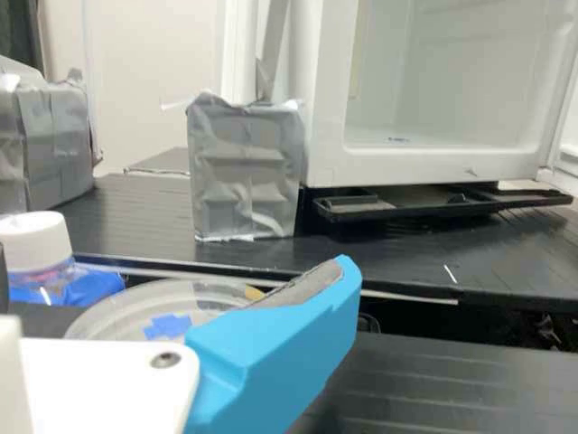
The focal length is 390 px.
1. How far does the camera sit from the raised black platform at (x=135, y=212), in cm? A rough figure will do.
about 40 cm
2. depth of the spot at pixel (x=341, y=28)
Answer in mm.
about 327 mm
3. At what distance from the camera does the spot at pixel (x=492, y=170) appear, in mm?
about 454 mm
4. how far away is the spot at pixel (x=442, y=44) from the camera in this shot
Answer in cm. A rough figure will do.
about 60 cm
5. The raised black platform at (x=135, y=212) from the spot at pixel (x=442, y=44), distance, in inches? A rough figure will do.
about 20 in
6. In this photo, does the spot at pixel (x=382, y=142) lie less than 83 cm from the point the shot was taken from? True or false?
true
